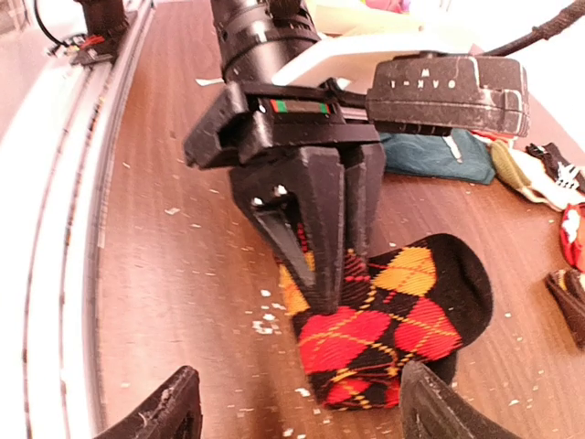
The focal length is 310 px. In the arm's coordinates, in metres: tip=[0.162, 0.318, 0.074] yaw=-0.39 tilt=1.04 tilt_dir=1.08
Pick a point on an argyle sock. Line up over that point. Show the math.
Argyle sock: at (417, 304)
Spot straight below the gripper: (282, 395)
Gap right in the image ≈ 0.078 m
Gap up in the image ≈ 0.048 m
Image right, in the arm's axes = (cos(yaw), sin(yaw)) = (cos(-0.39), sin(-0.39)) = (0.925, -0.380)
Image up, in the arm's axes = (-sin(yaw), cos(yaw)) = (0.380, 0.925)
Move = gap right × image right + gap up × image up = 0.078 × (0.925, -0.380) + 0.048 × (0.380, 0.925) = (0.090, 0.015) m
Goal = tip + move = (0.162, 0.318) + (0.090, 0.015) = (0.252, 0.333) m
Length of the move = √(0.090² + 0.015²) = 0.091 m
Lined up before moving (within 0.02 m)? 0.091 ≥ 0.02, so no
